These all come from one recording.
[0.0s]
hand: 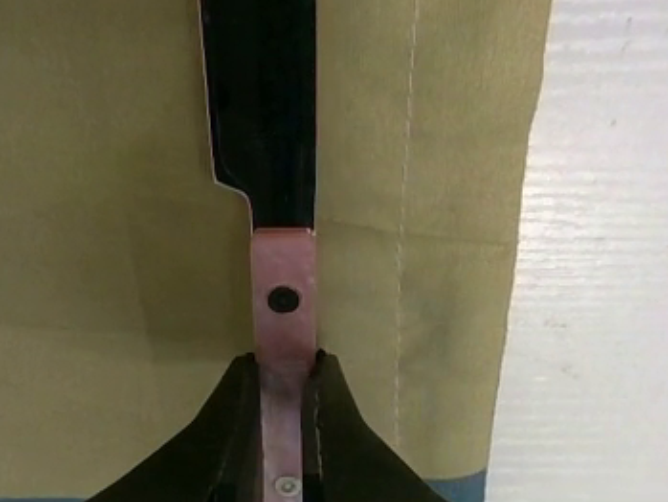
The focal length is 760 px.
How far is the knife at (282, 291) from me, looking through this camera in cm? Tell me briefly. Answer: I'd estimate 13.5 centimeters.
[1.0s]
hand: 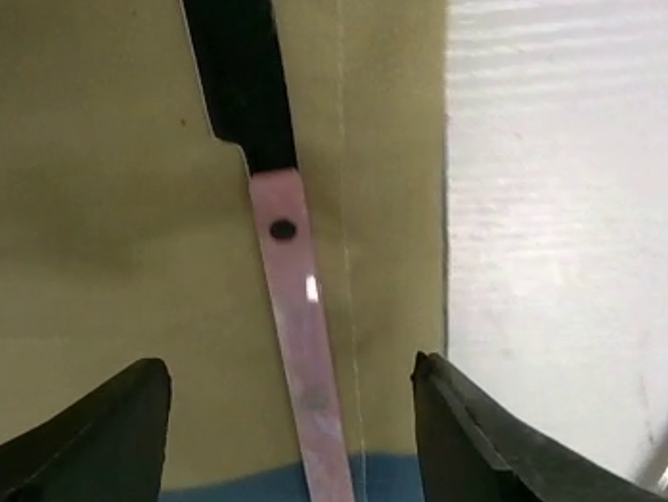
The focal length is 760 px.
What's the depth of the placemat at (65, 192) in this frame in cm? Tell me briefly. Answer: 16.2 centimeters from the camera.
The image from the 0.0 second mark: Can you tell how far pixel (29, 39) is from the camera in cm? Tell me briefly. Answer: 12.4 centimeters, roughly.
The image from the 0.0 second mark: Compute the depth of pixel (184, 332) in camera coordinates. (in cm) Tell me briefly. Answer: Pixel (184, 332) sits about 15.4 centimeters away.
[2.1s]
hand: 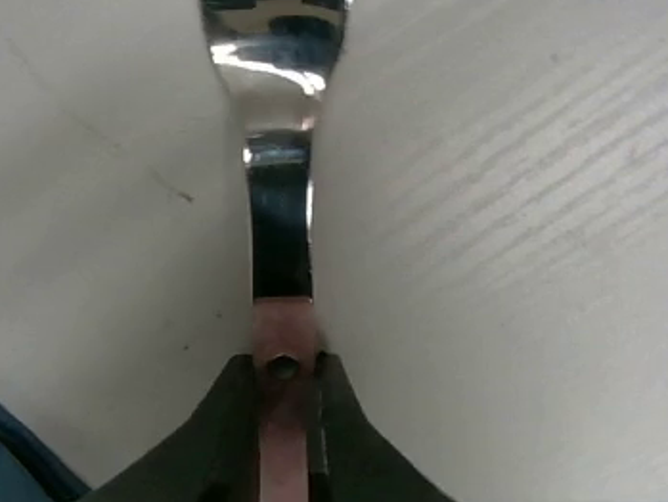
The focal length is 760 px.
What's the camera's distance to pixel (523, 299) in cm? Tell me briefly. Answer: 14.7 centimeters or so.
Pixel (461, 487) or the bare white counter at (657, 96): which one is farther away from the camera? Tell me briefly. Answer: Looks like pixel (461, 487).
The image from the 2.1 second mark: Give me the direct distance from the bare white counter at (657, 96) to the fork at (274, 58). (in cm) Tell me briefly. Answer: 6.7 centimeters or so.
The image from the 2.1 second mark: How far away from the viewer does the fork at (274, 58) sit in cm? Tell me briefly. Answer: Around 12.4 centimeters.
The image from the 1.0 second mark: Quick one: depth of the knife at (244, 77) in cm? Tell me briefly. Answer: Looks like 15.5 centimeters.
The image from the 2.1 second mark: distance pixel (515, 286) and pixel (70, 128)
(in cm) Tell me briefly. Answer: Roughly 8.6 centimeters.
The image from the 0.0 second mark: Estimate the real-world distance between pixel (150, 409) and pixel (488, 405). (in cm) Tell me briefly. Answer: About 7.6 centimeters apart.
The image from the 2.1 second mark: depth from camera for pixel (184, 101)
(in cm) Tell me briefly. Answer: 12.7 centimeters from the camera.
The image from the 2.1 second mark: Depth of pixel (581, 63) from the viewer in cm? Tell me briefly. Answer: Roughly 13.0 centimeters.
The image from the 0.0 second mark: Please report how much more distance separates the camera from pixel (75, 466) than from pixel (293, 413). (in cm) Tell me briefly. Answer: Roughly 6.2 centimeters farther from the camera.
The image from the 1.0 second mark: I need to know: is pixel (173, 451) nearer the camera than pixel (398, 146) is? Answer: Nope
